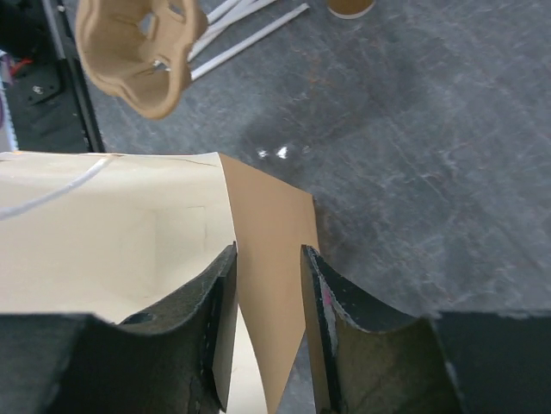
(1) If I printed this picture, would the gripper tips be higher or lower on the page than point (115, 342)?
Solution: higher
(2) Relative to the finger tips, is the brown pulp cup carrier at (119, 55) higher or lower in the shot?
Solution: higher
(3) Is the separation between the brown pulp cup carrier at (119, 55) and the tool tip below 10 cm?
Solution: no
